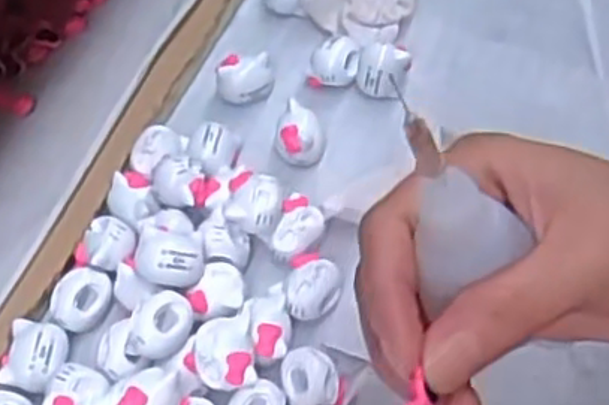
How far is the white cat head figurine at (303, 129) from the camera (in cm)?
38.0
